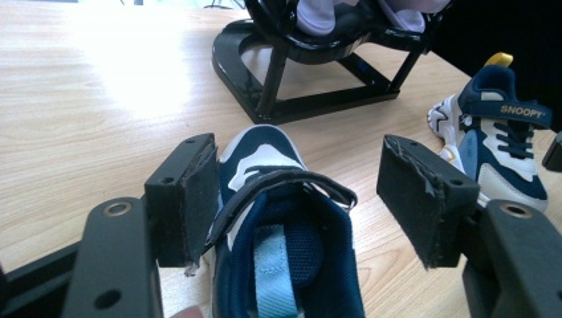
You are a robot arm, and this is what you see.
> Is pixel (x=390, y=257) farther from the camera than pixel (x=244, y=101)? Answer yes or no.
No.
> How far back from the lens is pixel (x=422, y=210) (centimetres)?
8.3
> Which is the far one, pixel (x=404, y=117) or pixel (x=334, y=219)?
pixel (x=404, y=117)
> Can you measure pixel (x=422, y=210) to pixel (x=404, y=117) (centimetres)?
38.2
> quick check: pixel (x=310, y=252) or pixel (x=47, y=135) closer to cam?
pixel (x=310, y=252)
